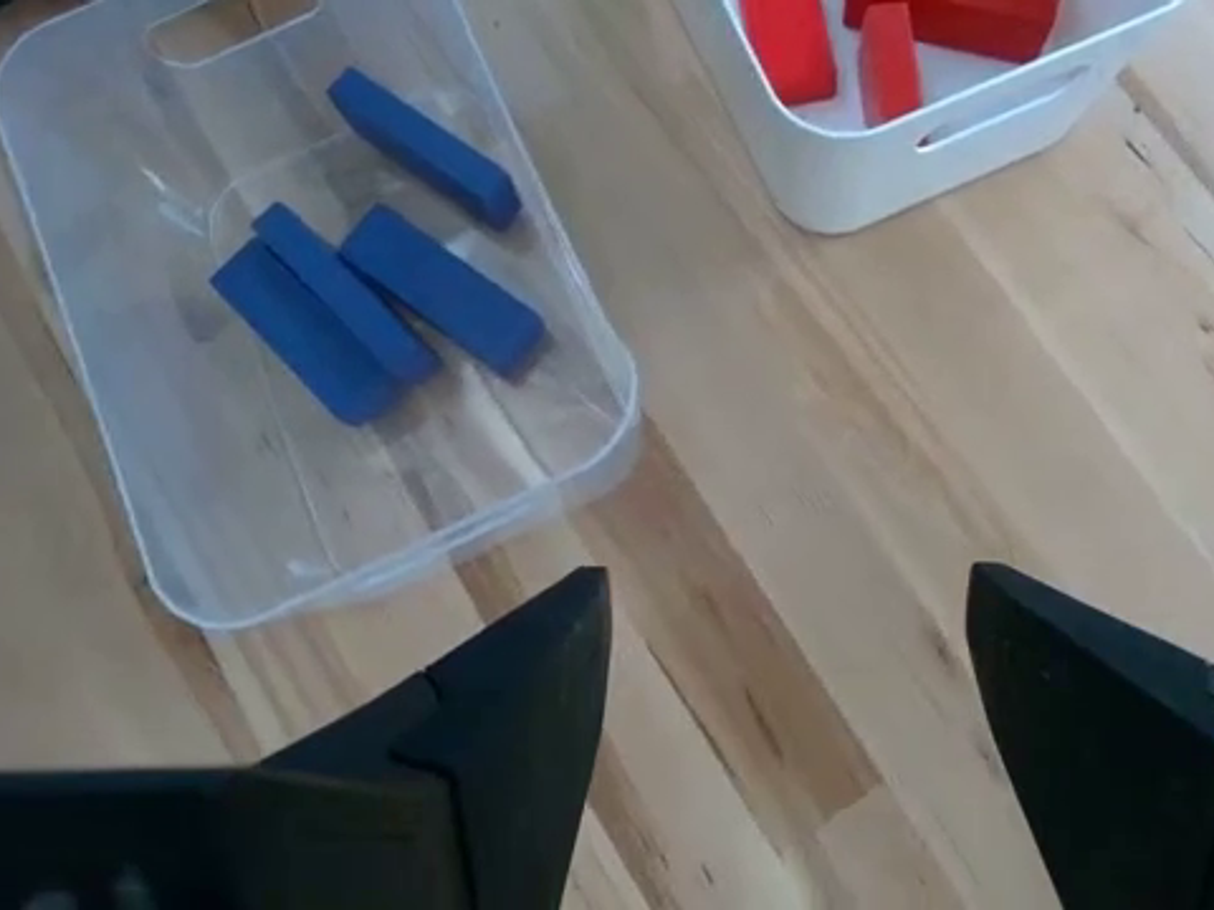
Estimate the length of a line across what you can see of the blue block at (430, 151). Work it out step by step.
True size ≈ 8.3 cm
Edges: (333, 83), (517, 212)
Size in pixels = sqrt((517 - 333)^2 + (212 - 83)^2) = 225 px
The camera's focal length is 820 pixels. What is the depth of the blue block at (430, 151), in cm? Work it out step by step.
Distance = focal length * true size / size in pixels = 820 * 8.3 / 225 = 30.2 cm
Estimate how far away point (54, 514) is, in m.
0.300
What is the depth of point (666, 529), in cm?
29.2
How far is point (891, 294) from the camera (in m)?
0.305
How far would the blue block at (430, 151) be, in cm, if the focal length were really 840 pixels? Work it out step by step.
Distance = focal length * true size / size in pixels = 840 * 8.3 / 225 = 31.0 cm
